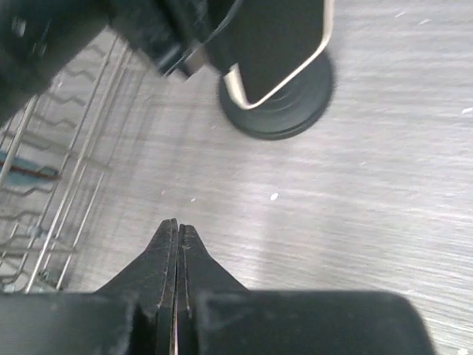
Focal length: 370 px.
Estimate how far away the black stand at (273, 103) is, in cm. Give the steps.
Physical size: about 10.0 cm
Edge pixels: (226, 115), (332, 88)
Apparent size = sqrt((332 - 226)^2 + (115 - 88)^2) = 109 px
Distance from the camera = focal length * physical size / apparent size = 370 * 10.0 / 109 = 33.9 cm
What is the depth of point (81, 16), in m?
0.109
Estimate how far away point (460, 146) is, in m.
0.298
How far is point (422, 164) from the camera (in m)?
0.305
